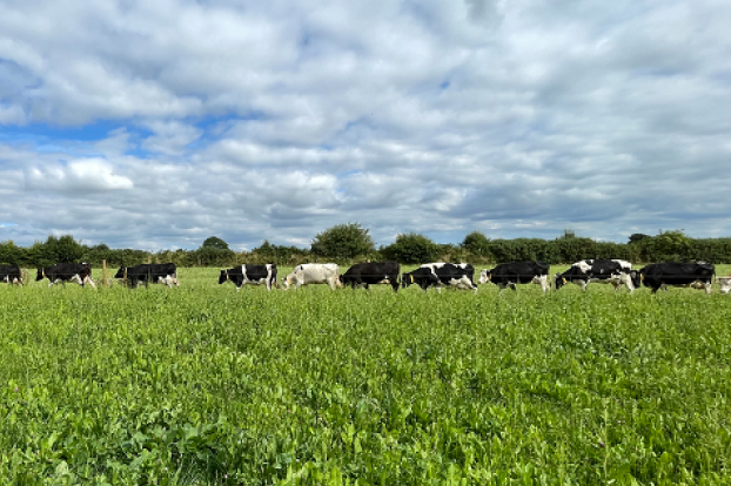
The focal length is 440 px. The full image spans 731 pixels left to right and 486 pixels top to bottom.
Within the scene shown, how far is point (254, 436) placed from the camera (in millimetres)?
3498

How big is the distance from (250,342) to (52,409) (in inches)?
138

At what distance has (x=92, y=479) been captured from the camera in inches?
110

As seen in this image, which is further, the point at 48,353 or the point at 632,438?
the point at 48,353

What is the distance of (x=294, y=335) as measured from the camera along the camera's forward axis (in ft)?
25.6

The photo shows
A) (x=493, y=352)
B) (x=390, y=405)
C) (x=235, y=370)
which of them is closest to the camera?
(x=390, y=405)

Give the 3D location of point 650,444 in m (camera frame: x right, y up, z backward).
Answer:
(2.42, -1.73, -3.90)

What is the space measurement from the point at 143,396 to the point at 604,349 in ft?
22.7

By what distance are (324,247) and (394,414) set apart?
59.3 m

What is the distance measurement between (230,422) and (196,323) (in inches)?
218

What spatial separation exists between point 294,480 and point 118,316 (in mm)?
9042

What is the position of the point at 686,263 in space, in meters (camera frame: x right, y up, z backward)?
(16.34, -1.12, -23.71)

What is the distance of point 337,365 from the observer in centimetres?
597

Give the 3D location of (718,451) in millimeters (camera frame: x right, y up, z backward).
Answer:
(2830, -1690, -3701)

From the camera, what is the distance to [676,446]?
3870mm

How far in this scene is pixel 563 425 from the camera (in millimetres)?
4209

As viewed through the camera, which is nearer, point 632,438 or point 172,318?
point 632,438

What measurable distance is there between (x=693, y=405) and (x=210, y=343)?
21.6 feet

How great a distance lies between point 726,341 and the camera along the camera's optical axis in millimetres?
7631

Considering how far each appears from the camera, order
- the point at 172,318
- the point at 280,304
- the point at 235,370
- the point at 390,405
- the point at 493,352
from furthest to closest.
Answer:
the point at 280,304, the point at 172,318, the point at 493,352, the point at 235,370, the point at 390,405

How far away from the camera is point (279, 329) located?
327 inches

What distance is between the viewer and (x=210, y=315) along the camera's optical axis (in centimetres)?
1010

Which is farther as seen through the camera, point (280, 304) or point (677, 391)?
point (280, 304)
